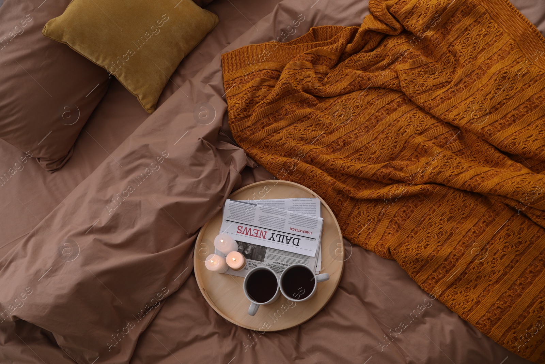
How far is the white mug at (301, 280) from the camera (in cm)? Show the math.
Endpoints: (279, 279), (329, 278)
True span: about 14.7 cm
Span in the image = sqrt((329 - 279)^2 + (279 - 278)^2) = 50 px
Focal length: about 320 px
Distance = focal length * true span / span in the image = 320 * 14.7 / 50 = 94.1 cm
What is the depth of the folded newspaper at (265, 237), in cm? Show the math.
Endpoints: (219, 231), (321, 231)
True span: about 34.4 cm
Span in the image = 321 - 219 = 102 px
Distance = focal length * true span / span in the image = 320 * 34.4 / 102 = 107.9 cm
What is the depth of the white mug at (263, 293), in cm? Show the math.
Endpoints: (254, 267), (254, 315)
True span: about 14.1 cm
Span in the image = 315 - 267 = 48 px
Distance = focal length * true span / span in the image = 320 * 14.1 / 48 = 94.0 cm
